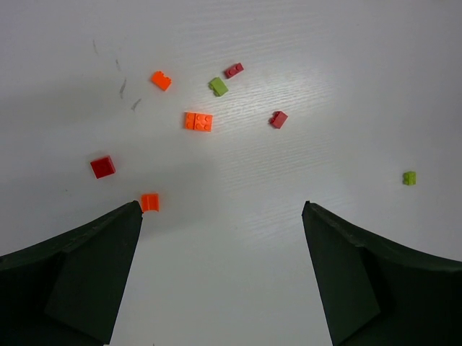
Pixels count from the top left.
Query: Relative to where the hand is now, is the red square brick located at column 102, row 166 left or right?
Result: Left
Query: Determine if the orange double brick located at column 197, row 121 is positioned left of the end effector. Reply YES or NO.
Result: YES
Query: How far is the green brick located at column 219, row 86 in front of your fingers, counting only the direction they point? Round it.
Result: 15 cm
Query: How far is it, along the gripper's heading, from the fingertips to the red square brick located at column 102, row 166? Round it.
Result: 9 cm
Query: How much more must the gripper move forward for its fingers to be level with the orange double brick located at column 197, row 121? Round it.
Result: 12 cm
